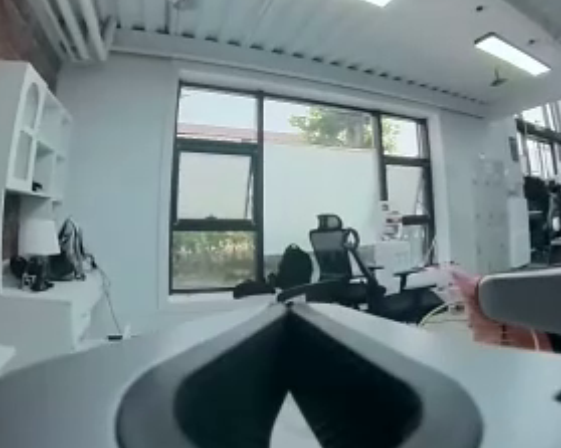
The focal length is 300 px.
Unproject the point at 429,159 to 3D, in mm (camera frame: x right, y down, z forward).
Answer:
(2117, -860, 3983)

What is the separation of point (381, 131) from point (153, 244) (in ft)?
10.033

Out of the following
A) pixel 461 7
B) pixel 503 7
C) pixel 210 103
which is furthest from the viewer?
pixel 210 103

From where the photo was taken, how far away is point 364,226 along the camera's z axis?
3811mm

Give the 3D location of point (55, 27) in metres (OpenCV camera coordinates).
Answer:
(-1.641, -1.334, 1.586)

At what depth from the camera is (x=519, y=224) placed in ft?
12.561

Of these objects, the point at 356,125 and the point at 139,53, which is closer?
the point at 139,53

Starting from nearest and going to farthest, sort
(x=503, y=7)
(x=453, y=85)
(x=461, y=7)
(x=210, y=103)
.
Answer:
(x=503, y=7), (x=461, y=7), (x=210, y=103), (x=453, y=85)

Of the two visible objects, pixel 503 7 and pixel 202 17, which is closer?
pixel 503 7

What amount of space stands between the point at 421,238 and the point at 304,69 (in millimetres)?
2741

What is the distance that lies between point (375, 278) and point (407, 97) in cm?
246.7

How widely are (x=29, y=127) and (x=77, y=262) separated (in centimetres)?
81.1

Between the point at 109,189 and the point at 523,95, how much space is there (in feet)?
17.207

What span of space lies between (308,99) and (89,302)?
3.038 metres

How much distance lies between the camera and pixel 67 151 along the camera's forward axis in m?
2.013

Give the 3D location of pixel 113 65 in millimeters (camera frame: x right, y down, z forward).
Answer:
(-1555, -1404, 2331)

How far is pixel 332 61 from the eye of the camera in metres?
3.033

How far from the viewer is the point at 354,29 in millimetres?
2378

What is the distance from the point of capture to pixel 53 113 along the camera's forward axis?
1602mm

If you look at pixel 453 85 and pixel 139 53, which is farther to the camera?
pixel 453 85

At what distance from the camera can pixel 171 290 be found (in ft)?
9.651

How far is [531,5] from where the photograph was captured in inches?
67.34

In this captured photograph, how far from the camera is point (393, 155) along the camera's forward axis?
386.6 centimetres
